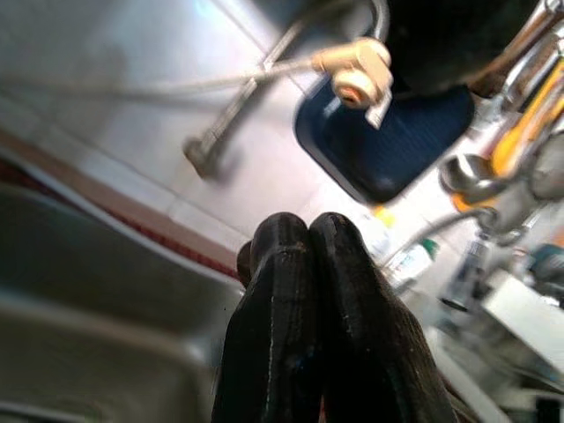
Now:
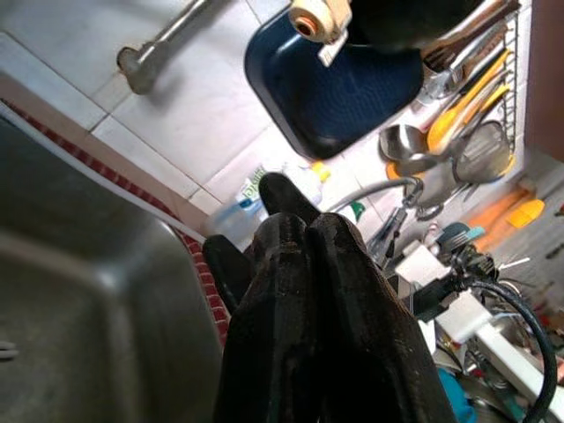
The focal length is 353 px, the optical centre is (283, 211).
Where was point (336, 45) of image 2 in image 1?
[381, 105]
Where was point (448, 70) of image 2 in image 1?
[500, 92]
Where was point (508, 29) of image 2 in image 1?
[560, 38]
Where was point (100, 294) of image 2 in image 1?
[191, 367]
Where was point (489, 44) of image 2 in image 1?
[541, 57]
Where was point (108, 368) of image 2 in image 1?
out of view
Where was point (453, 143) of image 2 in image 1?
[522, 161]
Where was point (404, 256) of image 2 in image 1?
[492, 289]
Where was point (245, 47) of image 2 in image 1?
[294, 117]
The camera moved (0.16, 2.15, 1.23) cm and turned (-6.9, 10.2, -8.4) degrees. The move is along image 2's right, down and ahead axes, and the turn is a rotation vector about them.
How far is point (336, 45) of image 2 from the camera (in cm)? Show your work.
Match in image 1: (381, 105)
Lens distortion: small
With the camera's turn undone = (381, 105) rotated by (6.9, -10.2, 8.4) degrees = (336, 73)
Shift in y = 73 - 45 = 28 px
Pixels from centre = 73 - 211 = -138 px
Depth = (focal length * move down - pixels from centre * move ahead) / shift = (353 * 2.15 - (-138) * 1.23) / 28 = (758.95 - (-169.74)) / 28 = 928.69 / 28 = 33.2 cm
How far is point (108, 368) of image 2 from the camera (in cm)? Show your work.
Match in image 1: out of view, so can't triangulate
Depth by eye ~ 42.3 cm
